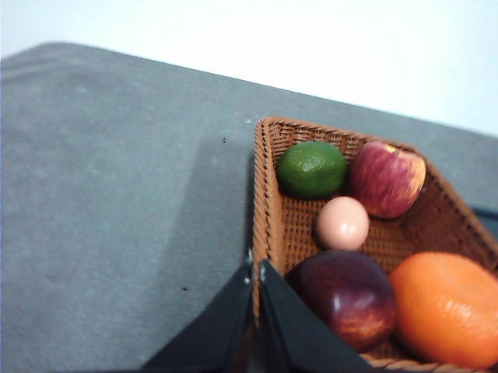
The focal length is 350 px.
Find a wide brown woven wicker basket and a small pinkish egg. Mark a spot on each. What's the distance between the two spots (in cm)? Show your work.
Wide brown woven wicker basket: pixel (268, 193), depth ~ 26.2 cm
Small pinkish egg: pixel (342, 223), depth ~ 28.8 cm
Offset in the image plane ~ 6.6 cm
Depth offset = 28.8 - 26.2 = 2.6 cm
Distance = sqrt(offset in the image plane**2 + depth offset**2) = sqrt(6.6**2 + 2.6**2) = 7.1 cm
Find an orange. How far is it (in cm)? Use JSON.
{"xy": [448, 308], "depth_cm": 20.7}
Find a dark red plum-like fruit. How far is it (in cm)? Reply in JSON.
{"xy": [348, 295], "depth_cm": 19.4}
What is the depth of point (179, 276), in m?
0.264
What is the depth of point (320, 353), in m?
0.073
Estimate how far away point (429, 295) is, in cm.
21.4
